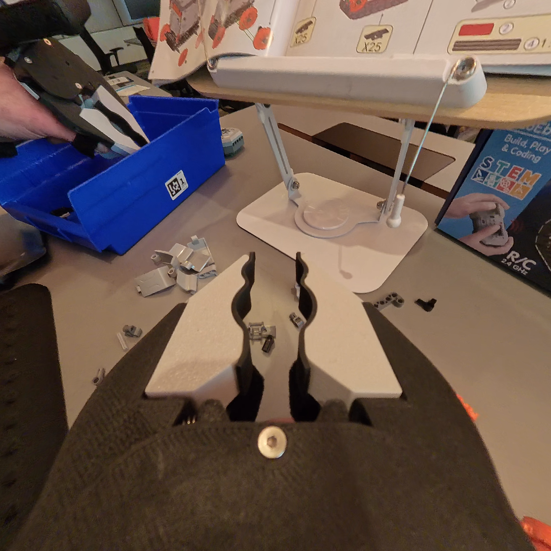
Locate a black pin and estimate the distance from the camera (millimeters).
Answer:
[267, 344], 224 millimeters

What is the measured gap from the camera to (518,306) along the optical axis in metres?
0.229

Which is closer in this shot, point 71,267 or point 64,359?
point 64,359

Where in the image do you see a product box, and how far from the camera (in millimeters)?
(507,203), 227 millimeters

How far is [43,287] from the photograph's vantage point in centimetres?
29.7

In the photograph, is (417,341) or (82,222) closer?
(417,341)

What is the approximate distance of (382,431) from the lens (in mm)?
55

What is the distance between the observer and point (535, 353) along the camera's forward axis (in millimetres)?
201

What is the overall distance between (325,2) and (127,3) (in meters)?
7.329

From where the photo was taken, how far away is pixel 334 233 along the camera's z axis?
307mm

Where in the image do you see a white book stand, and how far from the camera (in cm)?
(329, 227), 31.0 cm

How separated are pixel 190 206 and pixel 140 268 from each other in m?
0.134

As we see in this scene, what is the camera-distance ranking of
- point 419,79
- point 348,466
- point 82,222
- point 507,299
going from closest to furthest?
point 348,466, point 419,79, point 507,299, point 82,222

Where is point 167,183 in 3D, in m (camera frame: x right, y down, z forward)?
(-0.160, -0.138, 0.356)

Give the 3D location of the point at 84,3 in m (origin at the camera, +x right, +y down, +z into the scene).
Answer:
(-0.181, -0.259, 0.229)

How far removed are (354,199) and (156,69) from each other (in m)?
0.286

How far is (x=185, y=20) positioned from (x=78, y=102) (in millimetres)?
157

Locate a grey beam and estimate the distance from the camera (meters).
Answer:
(389,300), 0.242 meters

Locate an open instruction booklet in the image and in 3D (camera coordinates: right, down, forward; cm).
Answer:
(360, 18), at (5.8, -17.4, 16.3)

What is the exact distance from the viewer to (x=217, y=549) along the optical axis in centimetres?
3.7

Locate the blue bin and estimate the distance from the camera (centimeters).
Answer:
[130, 193], 30.7 centimeters

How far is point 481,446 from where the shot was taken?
0.052 m

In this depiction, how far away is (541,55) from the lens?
12.7cm
